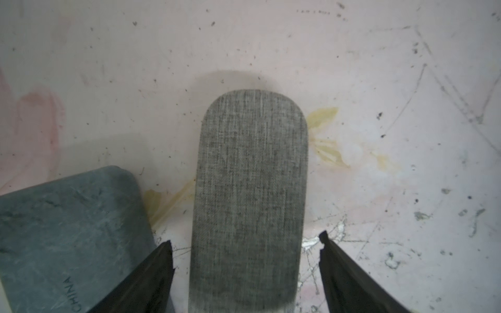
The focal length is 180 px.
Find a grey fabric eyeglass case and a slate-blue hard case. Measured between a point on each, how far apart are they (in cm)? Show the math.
Grey fabric eyeglass case: at (249, 189), depth ≈ 9.0 cm
Slate-blue hard case: at (68, 230), depth ≈ 9.2 cm
Difference across the image ≈ 9.7 cm
Depth difference = 9.2 - 9.0 = 0.2 cm
Straight-line distance = sqrt(difference across the image^2 + depth difference^2) = sqrt(9.7^2 + 0.2^2) = 9.7 cm
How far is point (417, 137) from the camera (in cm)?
12.2
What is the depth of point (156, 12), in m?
0.114
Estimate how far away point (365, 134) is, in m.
0.122
